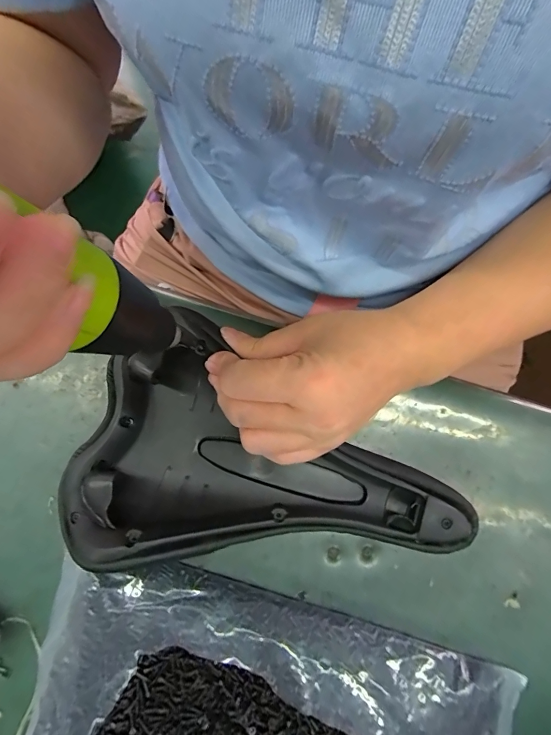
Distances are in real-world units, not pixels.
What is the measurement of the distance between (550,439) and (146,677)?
0.327 metres

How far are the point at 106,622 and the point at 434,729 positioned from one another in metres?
0.220

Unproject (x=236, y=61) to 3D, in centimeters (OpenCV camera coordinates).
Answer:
(-1.4, -11.0, 13.8)

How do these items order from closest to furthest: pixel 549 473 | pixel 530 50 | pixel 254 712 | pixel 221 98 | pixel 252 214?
pixel 530 50 → pixel 221 98 → pixel 252 214 → pixel 254 712 → pixel 549 473

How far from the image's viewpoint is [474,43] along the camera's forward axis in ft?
0.396

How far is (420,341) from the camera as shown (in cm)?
22.0

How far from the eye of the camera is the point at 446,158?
15.3 centimetres

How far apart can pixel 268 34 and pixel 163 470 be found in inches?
9.16

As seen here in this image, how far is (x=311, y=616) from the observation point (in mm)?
260

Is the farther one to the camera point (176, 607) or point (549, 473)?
point (549, 473)

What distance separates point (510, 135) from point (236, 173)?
0.387 ft

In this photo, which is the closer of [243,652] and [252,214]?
[252,214]

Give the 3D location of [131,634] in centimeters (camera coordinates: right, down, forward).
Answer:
(-9.5, 17.5, 25.2)

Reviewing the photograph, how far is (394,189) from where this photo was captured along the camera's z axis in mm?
178

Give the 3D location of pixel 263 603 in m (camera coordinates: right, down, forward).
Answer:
(-0.008, 0.160, 0.261)

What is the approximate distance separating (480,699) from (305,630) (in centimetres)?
11.9

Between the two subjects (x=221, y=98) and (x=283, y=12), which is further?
(x=221, y=98)

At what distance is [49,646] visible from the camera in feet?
0.830

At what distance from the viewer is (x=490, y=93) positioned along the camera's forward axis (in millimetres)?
129

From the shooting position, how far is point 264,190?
0.672 feet

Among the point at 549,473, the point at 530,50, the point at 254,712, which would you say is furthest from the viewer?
the point at 549,473

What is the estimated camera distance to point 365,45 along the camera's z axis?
127 millimetres

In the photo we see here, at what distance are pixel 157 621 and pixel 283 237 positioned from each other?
261mm
